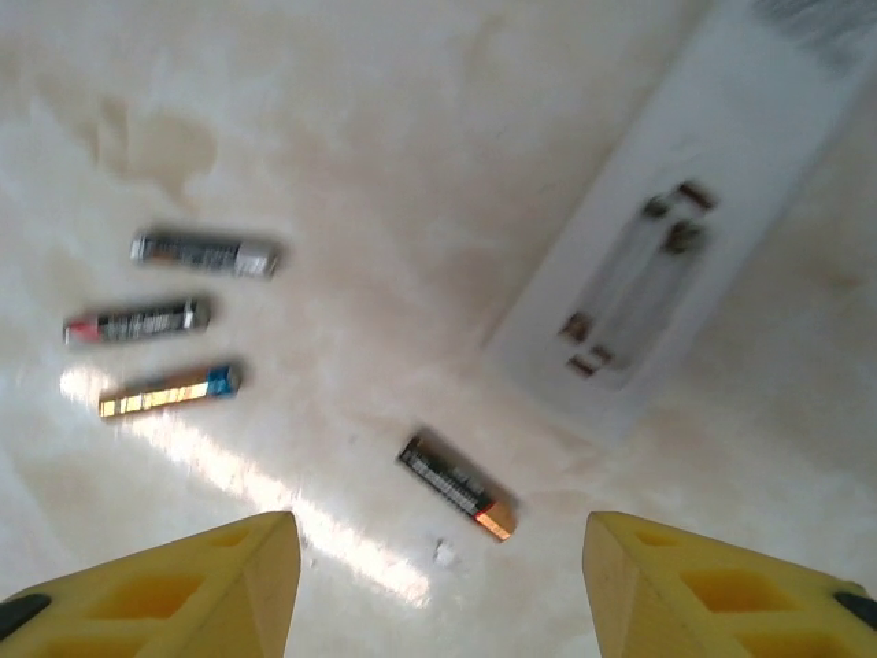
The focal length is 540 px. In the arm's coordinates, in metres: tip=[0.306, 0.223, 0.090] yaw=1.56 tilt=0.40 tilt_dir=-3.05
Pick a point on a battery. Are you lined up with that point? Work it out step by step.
Battery: pixel (206, 383)
Where the gripper would land: (450, 430)
Error right in the picture ≈ -0.076 m
Error up in the picture ≈ 0.016 m
Picture right, in the arm's axes = (cos(yaw), sin(yaw)) = (cos(1.56), sin(1.56)) = (0.011, 1.000)
Picture up, in the arm's axes = (-sin(yaw), cos(yaw)) = (-1.000, 0.011)
Move = error right · picture right + error up · picture up = -0.076 · (0.011, 1.000) + 0.016 · (-1.000, 0.011) = (-0.017, -0.076) m
Target = tip + move = (0.306, 0.223) + (-0.017, -0.076) = (0.289, 0.147) m
Distance to move = √((-0.017)² + (-0.076)²) = 0.078 m
Lined up (within 0.02 m)? 0.078 ≥ 0.02, so no
